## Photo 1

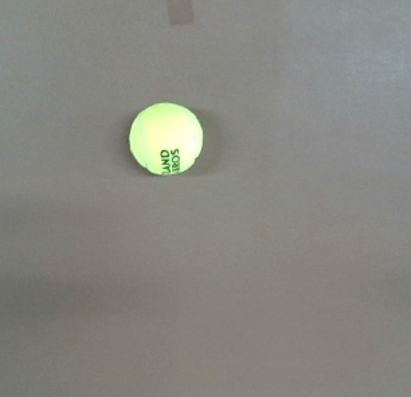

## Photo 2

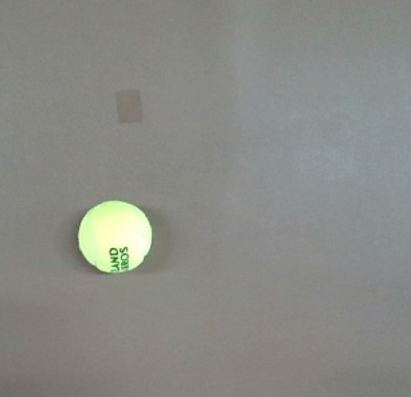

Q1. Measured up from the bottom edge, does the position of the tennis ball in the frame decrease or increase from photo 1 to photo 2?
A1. decrease

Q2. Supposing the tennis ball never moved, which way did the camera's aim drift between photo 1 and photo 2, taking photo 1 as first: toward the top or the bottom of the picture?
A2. the top

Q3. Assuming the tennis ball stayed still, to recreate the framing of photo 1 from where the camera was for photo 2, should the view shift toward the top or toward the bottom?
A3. toward the bottom

